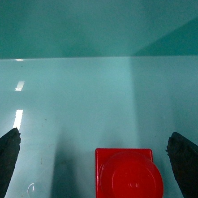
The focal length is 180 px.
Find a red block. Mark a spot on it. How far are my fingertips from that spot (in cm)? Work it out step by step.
Where the fingertips would meet: pixel (93, 135), depth ≈ 10.1 cm
Red block: pixel (128, 173), depth ≈ 8.1 cm
Forward = object depth − fingertip depth = 8.1 − 10.1 = -2.0 cm
Right of the fingertips ≈ 1.4 cm
Down from the fingertips ≈ 1.3 cm
Distance = √(forward² + right² + down²) = √((-2.0)² + 1.4² + 1.3²) = 2.8 cm
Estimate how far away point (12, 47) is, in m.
0.147
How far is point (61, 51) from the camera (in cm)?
15.0
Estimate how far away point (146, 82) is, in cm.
15.4
